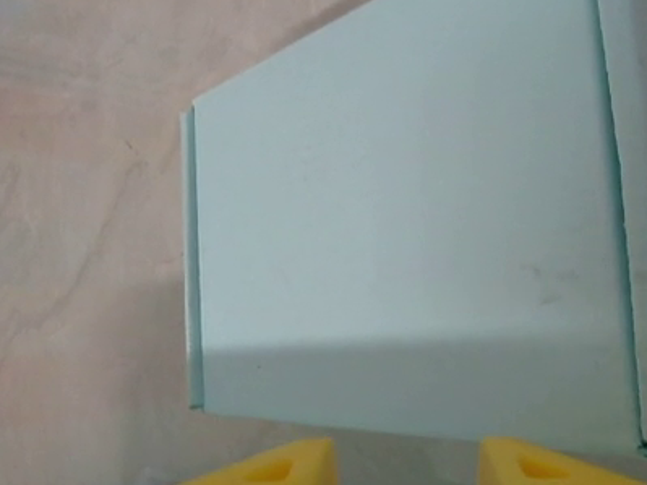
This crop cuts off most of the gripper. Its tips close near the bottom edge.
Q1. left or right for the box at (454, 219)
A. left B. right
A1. B

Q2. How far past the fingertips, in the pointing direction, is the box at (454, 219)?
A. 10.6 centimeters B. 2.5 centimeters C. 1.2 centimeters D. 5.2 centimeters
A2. D

